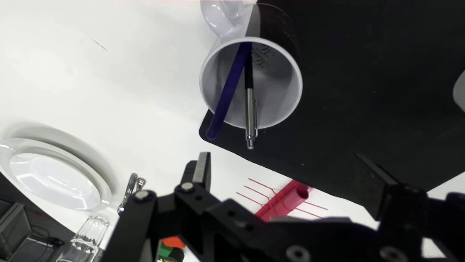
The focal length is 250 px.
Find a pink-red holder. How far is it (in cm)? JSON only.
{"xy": [285, 200], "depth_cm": 44.4}
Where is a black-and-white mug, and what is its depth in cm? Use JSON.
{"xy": [279, 87], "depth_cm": 26.5}
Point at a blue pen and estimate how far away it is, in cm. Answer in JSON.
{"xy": [230, 87], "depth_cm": 23.2}
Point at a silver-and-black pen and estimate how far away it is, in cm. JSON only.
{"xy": [250, 109], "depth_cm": 23.4}
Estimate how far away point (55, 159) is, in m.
0.477
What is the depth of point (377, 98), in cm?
30.6
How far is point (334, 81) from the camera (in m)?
0.300
